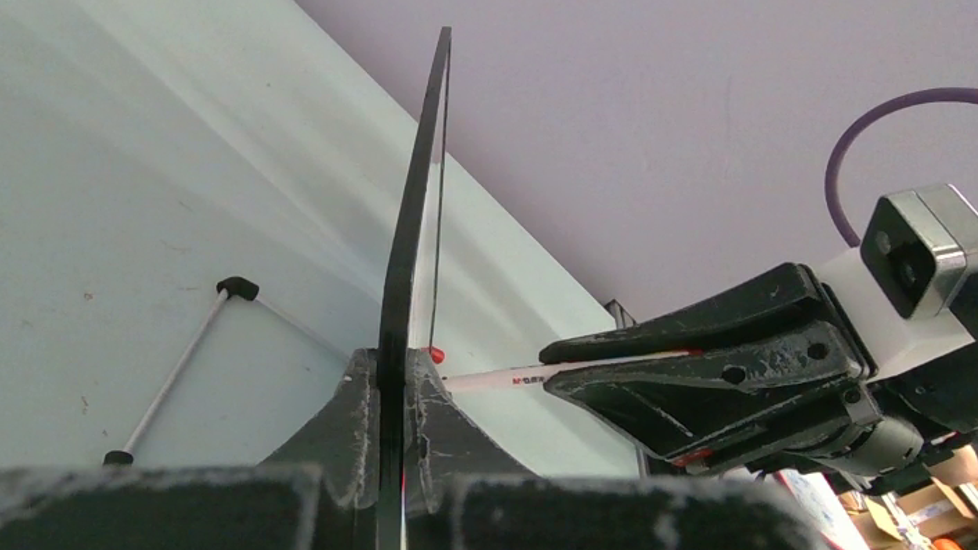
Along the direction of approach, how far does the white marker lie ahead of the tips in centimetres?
Moving straight along its axis, the tool tip reaches the level of the white marker after 7.2 cm.

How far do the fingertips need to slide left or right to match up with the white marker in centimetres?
The side offset from the fingertips to the white marker works out to 6.0 cm to the right.

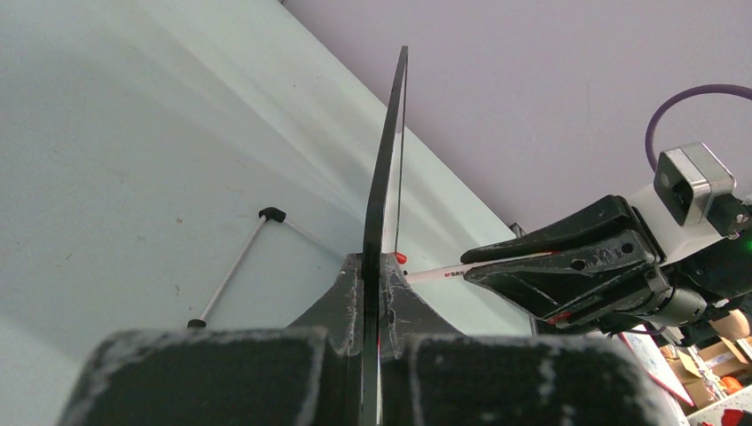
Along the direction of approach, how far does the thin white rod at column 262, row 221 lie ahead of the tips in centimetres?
Moving straight along its axis, the tool tip reaches the level of the thin white rod at column 262, row 221 after 13.5 cm.

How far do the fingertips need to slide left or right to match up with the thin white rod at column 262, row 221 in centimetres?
The side offset from the fingertips to the thin white rod at column 262, row 221 works out to 10.3 cm to the left.

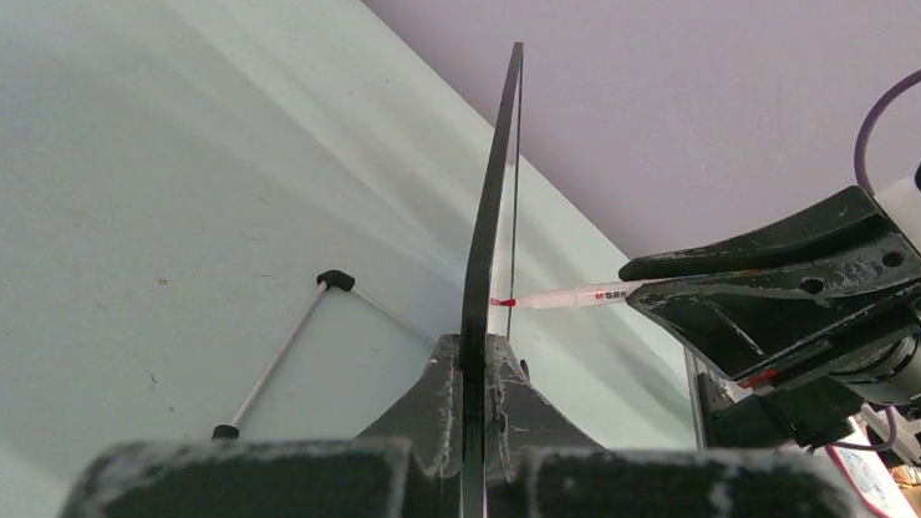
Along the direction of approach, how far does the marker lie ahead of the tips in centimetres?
Moving straight along its axis, the tool tip reaches the level of the marker after 7.8 cm.

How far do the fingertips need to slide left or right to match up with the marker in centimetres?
The side offset from the fingertips to the marker works out to 5.3 cm to the right.

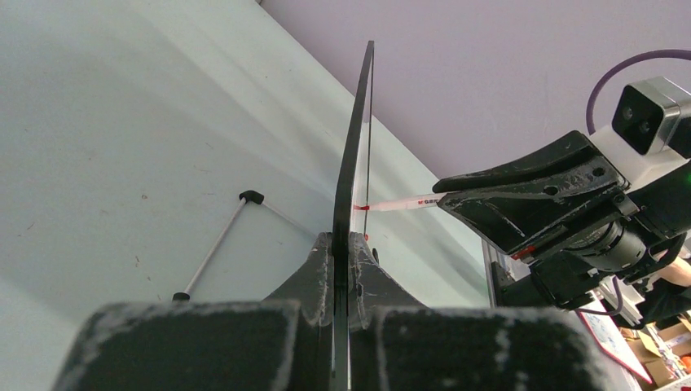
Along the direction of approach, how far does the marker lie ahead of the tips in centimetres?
Moving straight along its axis, the tool tip reaches the level of the marker after 9.5 cm.

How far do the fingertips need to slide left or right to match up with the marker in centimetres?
The side offset from the fingertips to the marker works out to 6.0 cm to the right.

